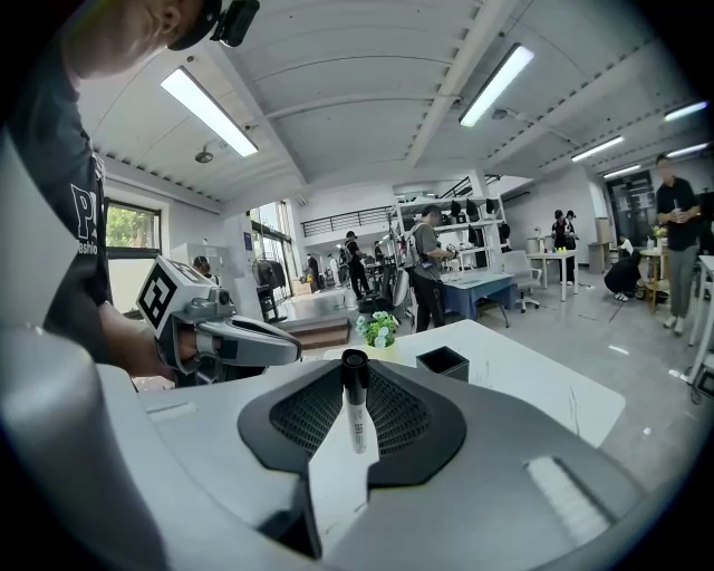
Q: Tell me which of the spot at <465, 311> and the holder @ <443, 360> is more distant from the lens.
A: the spot at <465, 311>
Q: The spot at <498, 358> is how far from the camera? Use metres.
A: 0.40 m
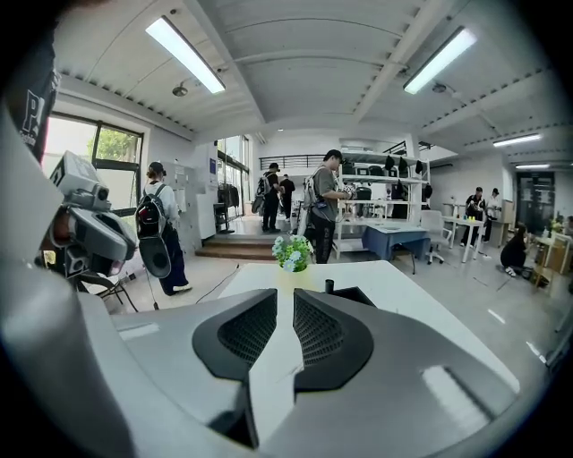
Q: Tell me which of the spot at <254, 250> and the pen @ <329, 286> is more distant from the lens.
A: the spot at <254, 250>
Q: The spot at <345, 230> is how far from the camera? Use metres.
A: 3.22 m
